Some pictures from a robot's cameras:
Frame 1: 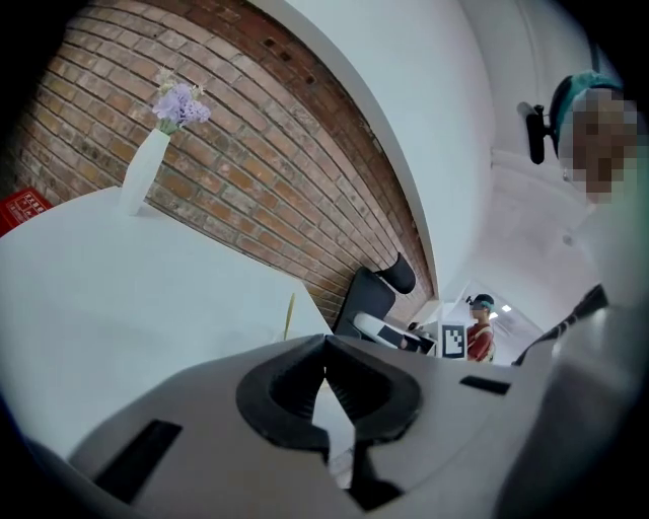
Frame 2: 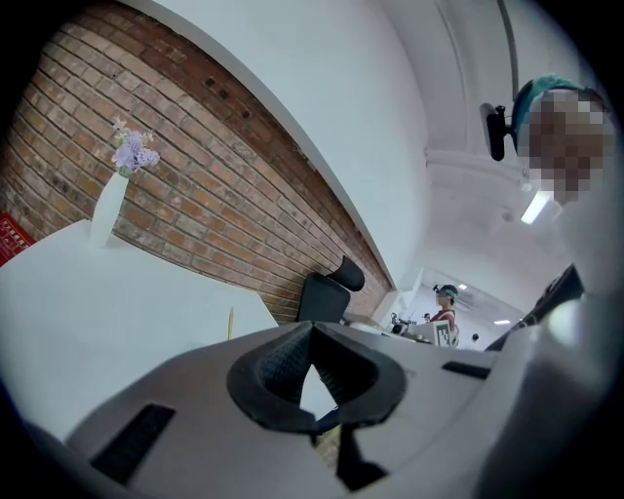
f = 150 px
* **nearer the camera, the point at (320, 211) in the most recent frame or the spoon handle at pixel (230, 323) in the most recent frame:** spoon handle at pixel (230, 323) in the most recent frame
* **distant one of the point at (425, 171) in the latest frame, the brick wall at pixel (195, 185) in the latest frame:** point at (425, 171) in the latest frame
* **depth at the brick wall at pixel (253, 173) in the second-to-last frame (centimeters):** 43.1
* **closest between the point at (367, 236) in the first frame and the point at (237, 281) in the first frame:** point at (237, 281) in the first frame
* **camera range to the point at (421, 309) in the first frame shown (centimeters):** 244.7
